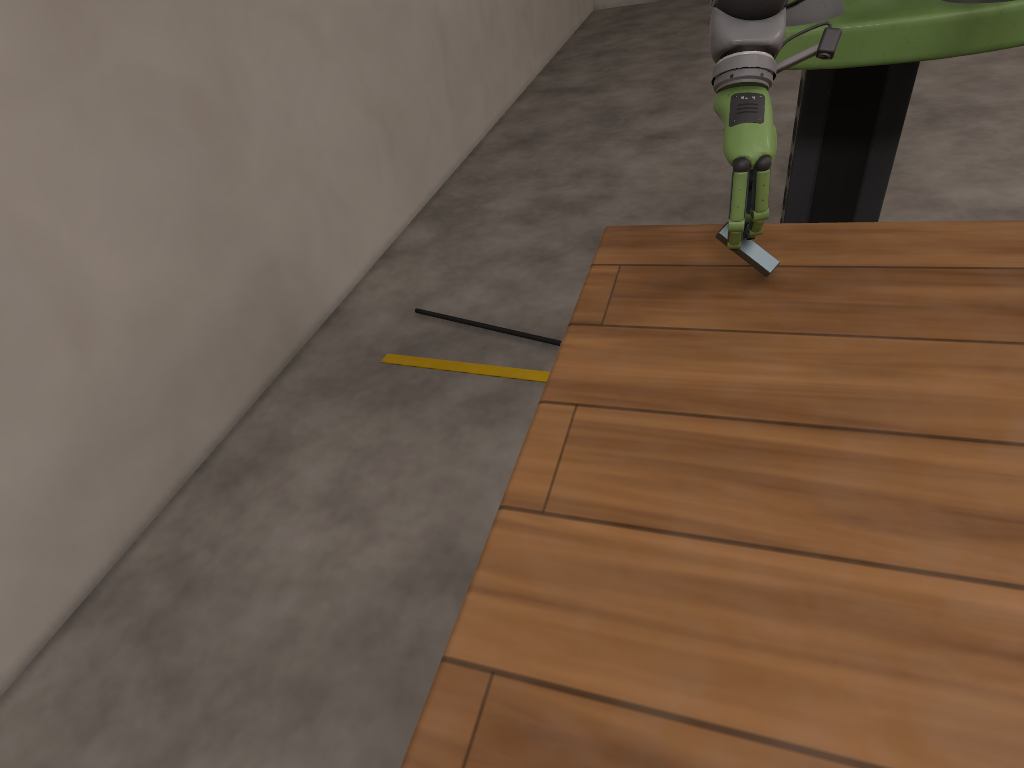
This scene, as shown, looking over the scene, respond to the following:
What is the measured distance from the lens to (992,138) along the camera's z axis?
8.805 ft

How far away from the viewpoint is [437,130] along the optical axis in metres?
3.282

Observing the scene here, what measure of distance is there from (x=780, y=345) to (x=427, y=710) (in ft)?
1.624

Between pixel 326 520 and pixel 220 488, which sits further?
pixel 220 488

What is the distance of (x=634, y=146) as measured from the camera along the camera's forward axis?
3.332m

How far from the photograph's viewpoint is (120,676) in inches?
55.30

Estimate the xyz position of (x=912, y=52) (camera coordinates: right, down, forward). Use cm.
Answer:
(75.7, -62.6, 110.1)

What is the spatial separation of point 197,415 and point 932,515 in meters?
1.978

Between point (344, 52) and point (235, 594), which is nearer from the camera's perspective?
point (235, 594)

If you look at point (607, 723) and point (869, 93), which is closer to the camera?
point (607, 723)

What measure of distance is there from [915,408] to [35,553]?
6.142 ft

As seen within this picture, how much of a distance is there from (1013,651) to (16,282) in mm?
1854

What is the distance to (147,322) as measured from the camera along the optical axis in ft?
5.604

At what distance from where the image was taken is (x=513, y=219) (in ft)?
9.494

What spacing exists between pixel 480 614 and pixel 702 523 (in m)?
0.196

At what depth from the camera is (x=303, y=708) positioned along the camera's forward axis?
1274mm

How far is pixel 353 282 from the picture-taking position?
2645mm

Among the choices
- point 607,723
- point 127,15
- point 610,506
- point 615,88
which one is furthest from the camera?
point 615,88

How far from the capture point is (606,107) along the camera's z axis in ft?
12.863

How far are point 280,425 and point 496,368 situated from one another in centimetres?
76.9

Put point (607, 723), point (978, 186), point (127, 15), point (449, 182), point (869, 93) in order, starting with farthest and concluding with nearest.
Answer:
point (449, 182), point (978, 186), point (127, 15), point (869, 93), point (607, 723)

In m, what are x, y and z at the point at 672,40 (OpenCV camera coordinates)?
(1.355, -2.900, 4.921)

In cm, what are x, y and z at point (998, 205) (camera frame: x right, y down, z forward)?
(189.5, -69.5, 226.9)
